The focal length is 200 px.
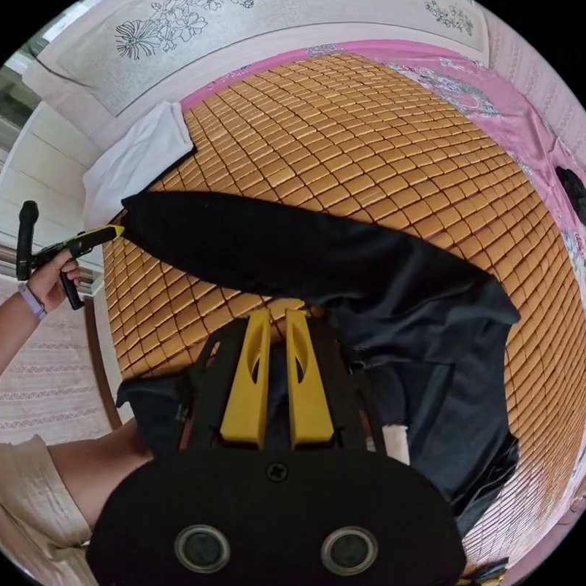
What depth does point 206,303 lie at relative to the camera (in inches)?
10.38

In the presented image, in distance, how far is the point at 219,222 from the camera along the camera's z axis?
0.935 feet

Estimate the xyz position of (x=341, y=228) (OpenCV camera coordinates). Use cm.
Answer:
(6.2, -8.1, 25.0)

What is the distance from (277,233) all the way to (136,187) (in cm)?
37.0

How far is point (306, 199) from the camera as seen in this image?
0.897ft

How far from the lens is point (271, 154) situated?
1.004 feet

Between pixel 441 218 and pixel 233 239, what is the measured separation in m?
0.290

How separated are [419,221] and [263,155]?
26.8 cm

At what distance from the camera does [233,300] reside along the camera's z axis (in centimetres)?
25.6

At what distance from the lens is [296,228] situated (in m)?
0.260

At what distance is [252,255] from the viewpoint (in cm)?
26.1

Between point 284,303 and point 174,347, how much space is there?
6.94 inches

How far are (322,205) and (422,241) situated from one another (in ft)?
0.454

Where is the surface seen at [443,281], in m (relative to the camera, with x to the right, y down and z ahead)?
(0.180, -0.017, 0.209)

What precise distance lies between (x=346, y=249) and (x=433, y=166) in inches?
8.83

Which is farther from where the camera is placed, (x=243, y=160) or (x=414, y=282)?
(x=243, y=160)

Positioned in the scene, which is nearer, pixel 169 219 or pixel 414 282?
pixel 414 282

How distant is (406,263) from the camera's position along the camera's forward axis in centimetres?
22.0

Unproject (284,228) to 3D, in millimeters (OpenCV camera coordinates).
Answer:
(-11, -85, 263)

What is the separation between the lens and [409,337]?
205 millimetres

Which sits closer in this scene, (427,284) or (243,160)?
(427,284)
